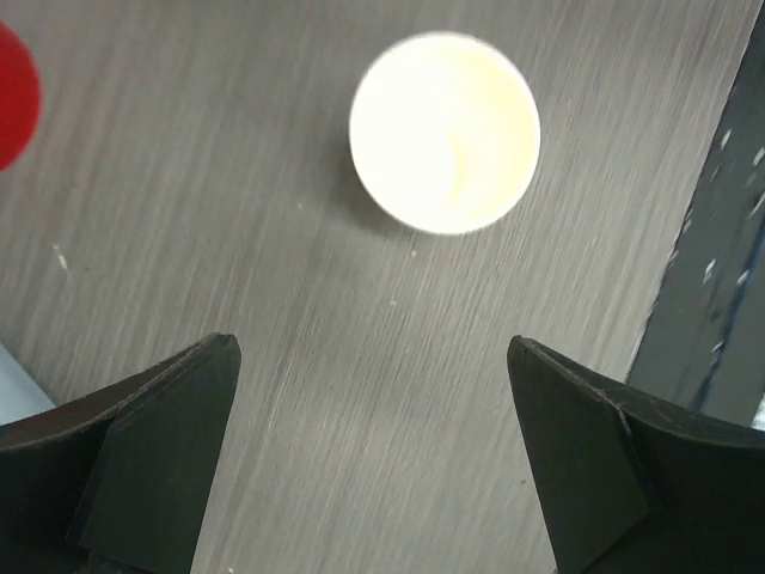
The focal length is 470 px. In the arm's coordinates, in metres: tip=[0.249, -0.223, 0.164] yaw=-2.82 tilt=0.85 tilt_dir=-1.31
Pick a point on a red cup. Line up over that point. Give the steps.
Red cup: at (19, 80)
Where the gripper would land: (357, 310)
Error right in the picture: about -0.196 m
Error up in the picture: about 0.135 m
Picture right, in the arm's axes = (cos(yaw), sin(yaw)) = (cos(-2.82), sin(-2.82)) = (-0.949, -0.316)
Picture up, in the arm's axes = (-sin(yaw), cos(yaw)) = (0.316, -0.949)
Move = error right * picture right + error up * picture up = -0.196 * (-0.949, -0.316) + 0.135 * (0.316, -0.949) = (0.229, -0.066) m
Goal = tip + move = (0.249, -0.223) + (0.229, -0.066) = (0.478, -0.289) m
Length of the move = sqrt(0.229^2 + (-0.066)^2) = 0.238 m
Lined up already (within 0.02 m)? 0.238 >= 0.02, so no
